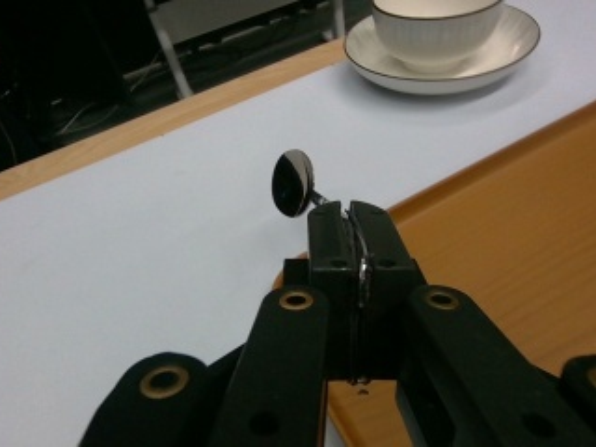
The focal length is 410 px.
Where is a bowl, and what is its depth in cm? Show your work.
Location: (431, 32)
Edge pixels: (379, 36), (488, 36)
Apparent span = 488 - 379 = 109 px
True span ~ 9.3 cm
Depth = focal length * true span / apparent span = 410 * 9.3 / 109 = 35.0 cm
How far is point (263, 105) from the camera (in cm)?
41.4
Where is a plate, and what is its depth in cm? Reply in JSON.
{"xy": [500, 54], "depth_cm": 38.2}
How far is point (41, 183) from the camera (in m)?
0.416
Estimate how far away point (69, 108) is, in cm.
187.8
